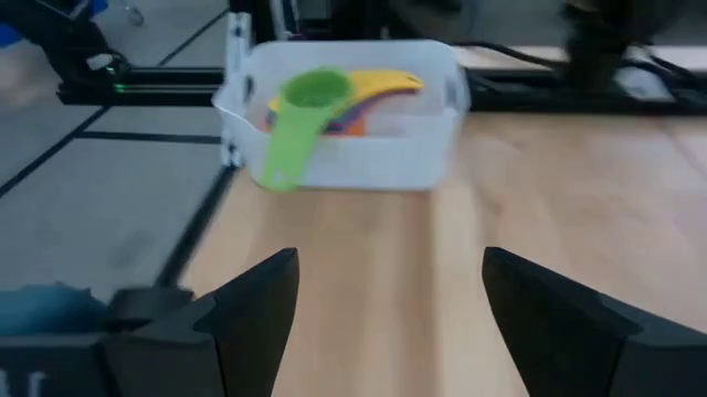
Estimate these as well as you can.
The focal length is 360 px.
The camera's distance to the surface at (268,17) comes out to 35.1 cm.
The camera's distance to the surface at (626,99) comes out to 35.9 cm.
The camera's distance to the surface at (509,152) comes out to 33.5 cm.
